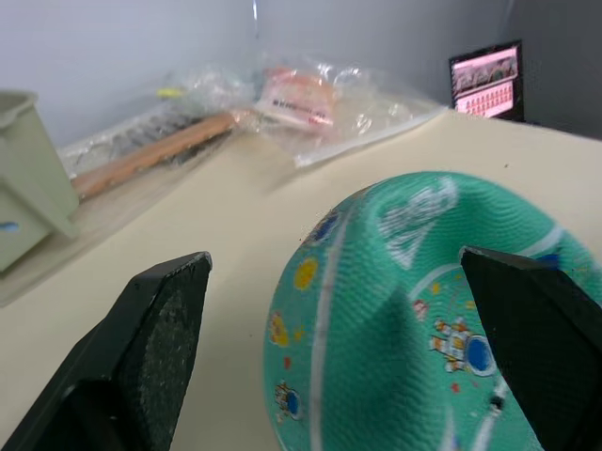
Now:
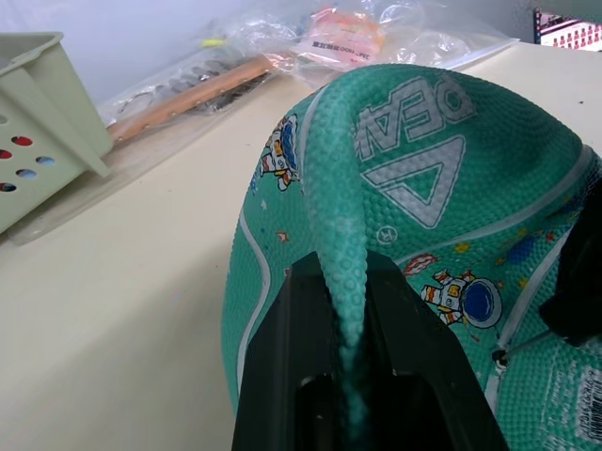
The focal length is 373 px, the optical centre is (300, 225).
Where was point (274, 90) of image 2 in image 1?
[239, 145]
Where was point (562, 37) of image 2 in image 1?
[473, 100]
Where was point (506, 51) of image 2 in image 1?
[439, 116]
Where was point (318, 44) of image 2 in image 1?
[278, 103]
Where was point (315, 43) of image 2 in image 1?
[275, 102]
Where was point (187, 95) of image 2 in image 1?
[153, 149]
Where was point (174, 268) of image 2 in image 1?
hidden
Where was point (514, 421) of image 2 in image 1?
out of view
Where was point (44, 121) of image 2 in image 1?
[14, 185]
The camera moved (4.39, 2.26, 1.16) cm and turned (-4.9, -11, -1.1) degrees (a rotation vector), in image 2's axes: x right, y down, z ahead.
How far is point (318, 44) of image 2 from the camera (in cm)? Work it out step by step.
In image 1: (278, 103)
Lens distortion: small
Corrected for the turn = (278, 103) rotated by (4.9, 11, 1.1) degrees = (353, 66)
Parallax in x = 353 - 318 = 35 px
Pixels from centre = 353 - 300 = 53 px
Depth = (focal length · move right - pixels from centre · move ahead) / parallax = (373 · 4.39 - 53 · 1.16) / 35 = (1637.47 - 61.48) / 35 = 1575.99 / 35 = 45.0 cm
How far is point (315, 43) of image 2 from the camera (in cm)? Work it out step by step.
In image 1: (275, 102)
Lens distortion: small
Corrected for the turn = (275, 102) rotated by (4.9, 11, 1.1) degrees = (350, 65)
Parallax in x = 350 - 315 = 35 px
Pixels from centre = 350 - 300 = 50 px
Depth = (focal length · move right - pixels from centre · move ahead) / parallax = (373 · 4.39 - 50 · 1.16) / 35 = (1637.47 - 58) / 35 = 1579.47 / 35 = 45.1 cm
